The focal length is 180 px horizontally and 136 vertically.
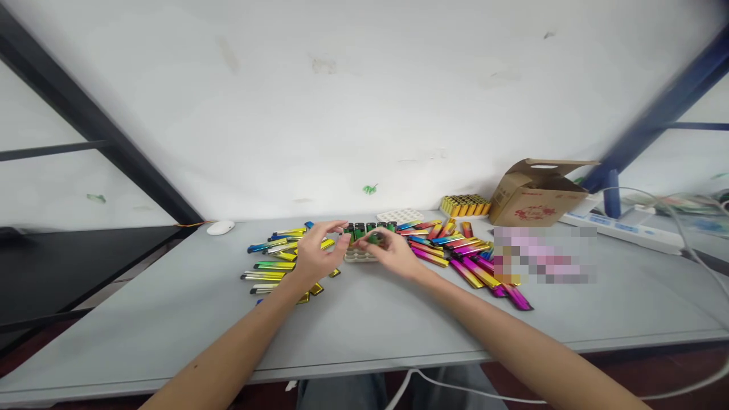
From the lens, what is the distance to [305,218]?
20.93 inches

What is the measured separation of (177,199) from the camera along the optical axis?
0.474 meters

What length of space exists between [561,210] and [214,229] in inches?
33.24

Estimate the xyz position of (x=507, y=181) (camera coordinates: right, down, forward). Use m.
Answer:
(0.340, -0.079, 0.442)

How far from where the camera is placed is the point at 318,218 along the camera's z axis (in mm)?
532

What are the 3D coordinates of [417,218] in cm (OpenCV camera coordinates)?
(14.0, 4.7, 51.5)

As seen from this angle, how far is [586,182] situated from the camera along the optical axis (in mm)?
529

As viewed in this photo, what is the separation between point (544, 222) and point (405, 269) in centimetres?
43.2

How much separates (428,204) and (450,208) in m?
0.067

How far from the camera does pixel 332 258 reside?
0.264 meters

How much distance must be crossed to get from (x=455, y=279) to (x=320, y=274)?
24.1 cm

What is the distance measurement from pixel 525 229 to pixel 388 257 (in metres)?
0.519

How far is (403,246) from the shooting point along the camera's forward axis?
289mm

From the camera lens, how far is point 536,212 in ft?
1.415

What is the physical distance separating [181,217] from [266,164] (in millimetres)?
308

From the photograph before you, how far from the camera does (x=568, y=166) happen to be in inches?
16.20

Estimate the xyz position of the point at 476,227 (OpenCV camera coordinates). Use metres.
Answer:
(0.283, 0.076, 0.472)

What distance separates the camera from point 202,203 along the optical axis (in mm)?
536
